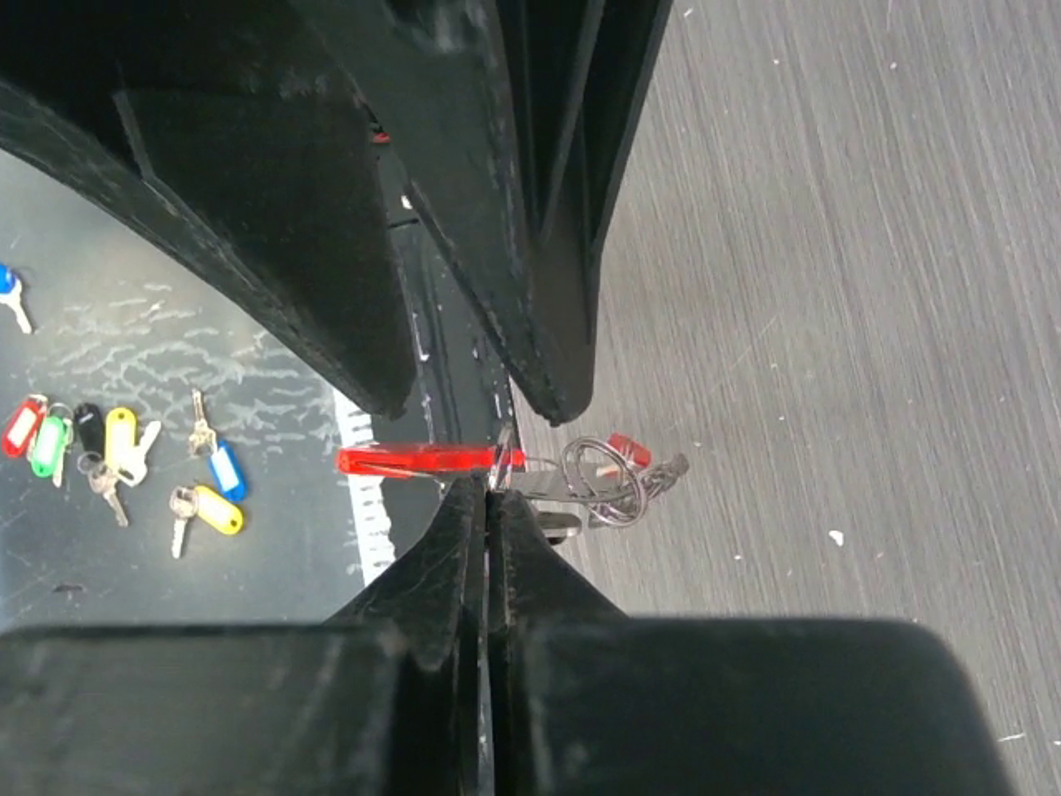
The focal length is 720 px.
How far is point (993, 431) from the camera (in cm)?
44.1
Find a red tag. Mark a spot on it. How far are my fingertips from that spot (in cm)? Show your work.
Where the fingertips would meet: at (488, 494), depth ~ 14.9 cm
Red tag: at (22, 427), depth ~ 56.6 cm
Forward = object depth - fingertip depth = 56.6 - 14.9 = 41.7 cm
Right of the fingertips ~ -38.0 cm
Down from the fingertips ~ -0.2 cm
Distance = sqrt(forward**2 + right**2 + down**2) = sqrt(41.7**2 + (-38.0)**2 + (-0.2)**2) = 56.4 cm
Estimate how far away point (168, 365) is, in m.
0.549
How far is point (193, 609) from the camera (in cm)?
53.7
